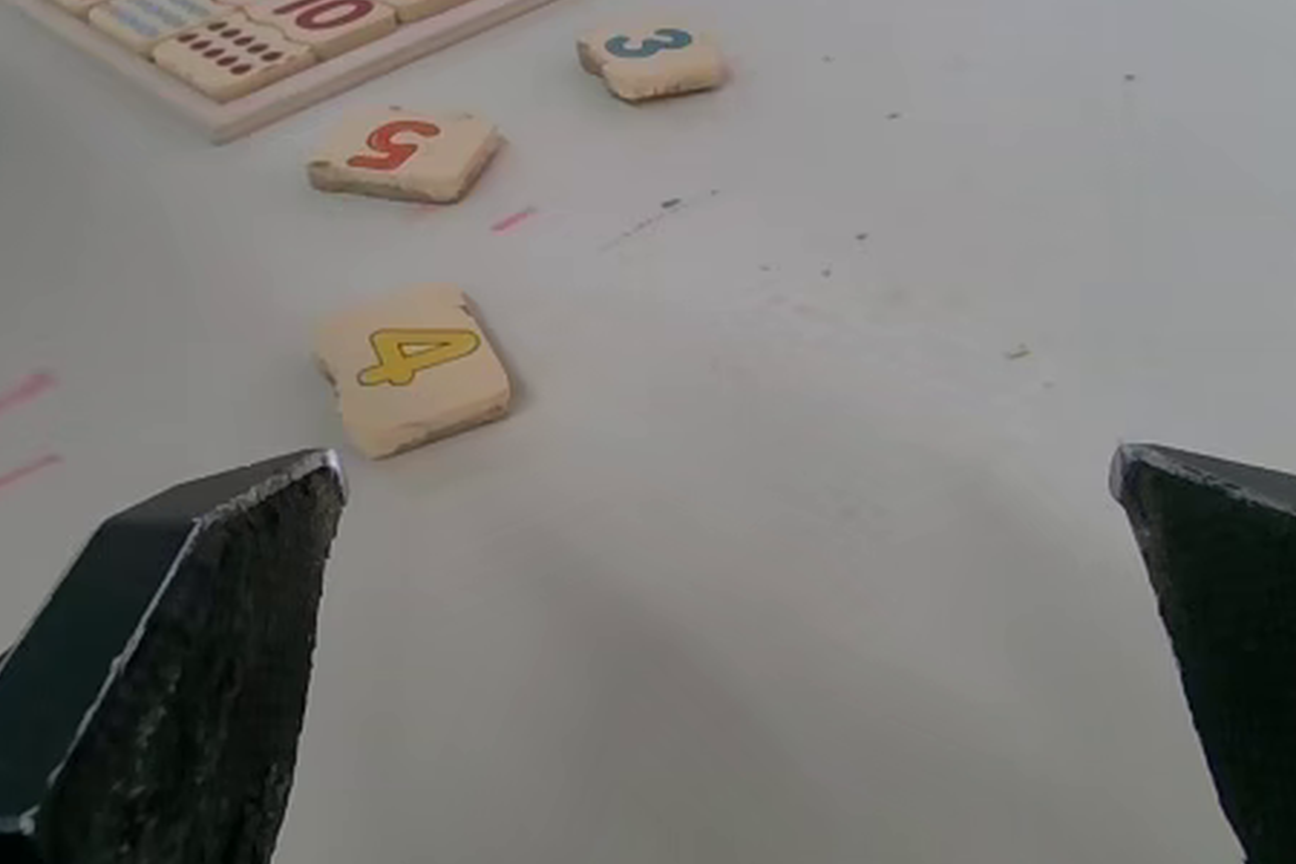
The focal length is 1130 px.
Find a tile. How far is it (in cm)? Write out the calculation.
Position in the image: (419, 375)
Edge pixels: (338, 393), (488, 343)
Size in the image = sqrt((488 - 338)^2 + (393 - 343)^2) = 158 px
Actual size ≈ 2.5 cm
Depth = focal length * actual size / size in the image = 1130 * 2.5 / 158 = 17.9 cm
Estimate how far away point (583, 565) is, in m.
0.157
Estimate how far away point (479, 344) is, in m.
0.186
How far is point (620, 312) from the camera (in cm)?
19.9
